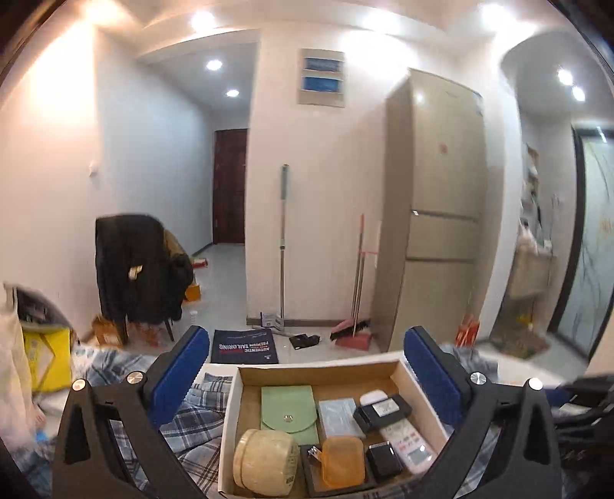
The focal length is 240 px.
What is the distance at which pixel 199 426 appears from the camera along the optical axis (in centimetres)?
21.5

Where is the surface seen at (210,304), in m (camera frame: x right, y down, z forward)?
(-0.888, 0.419, 2.031)

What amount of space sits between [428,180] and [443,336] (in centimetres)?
99.7

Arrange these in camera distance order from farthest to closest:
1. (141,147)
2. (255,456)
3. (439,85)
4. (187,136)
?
(187,136)
(141,147)
(439,85)
(255,456)

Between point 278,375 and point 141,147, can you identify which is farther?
point 141,147

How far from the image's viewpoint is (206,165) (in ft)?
11.792

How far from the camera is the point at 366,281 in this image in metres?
1.689

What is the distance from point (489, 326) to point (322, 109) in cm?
207.5

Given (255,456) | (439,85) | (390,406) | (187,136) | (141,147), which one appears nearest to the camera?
(255,456)

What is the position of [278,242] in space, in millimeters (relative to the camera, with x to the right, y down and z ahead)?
(-195, -115, 1609)

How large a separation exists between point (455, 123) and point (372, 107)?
644mm

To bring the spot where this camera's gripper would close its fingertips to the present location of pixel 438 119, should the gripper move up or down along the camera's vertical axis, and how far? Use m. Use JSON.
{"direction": "up", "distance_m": 0.775}

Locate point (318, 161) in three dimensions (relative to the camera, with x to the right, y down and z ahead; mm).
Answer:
(79, -655, 1480)

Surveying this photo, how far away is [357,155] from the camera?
57.90 inches

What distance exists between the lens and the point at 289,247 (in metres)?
1.617

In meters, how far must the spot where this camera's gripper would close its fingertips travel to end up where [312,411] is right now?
0.204

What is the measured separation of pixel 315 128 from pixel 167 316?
155.5cm

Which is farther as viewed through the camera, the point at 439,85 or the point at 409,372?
the point at 439,85

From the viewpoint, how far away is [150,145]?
1908 mm

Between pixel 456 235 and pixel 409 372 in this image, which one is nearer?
pixel 409 372

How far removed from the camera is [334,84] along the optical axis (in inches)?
52.03

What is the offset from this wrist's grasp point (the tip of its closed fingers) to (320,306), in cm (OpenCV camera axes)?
(10.0, 31.5, 161.1)

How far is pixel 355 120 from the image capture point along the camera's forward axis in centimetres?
140.3

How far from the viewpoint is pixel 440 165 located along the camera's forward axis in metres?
1.020

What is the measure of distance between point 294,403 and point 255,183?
1.460 m

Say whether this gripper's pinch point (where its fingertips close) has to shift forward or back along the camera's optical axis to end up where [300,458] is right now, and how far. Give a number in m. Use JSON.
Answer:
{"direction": "forward", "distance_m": 0.054}

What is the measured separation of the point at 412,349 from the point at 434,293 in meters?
1.323
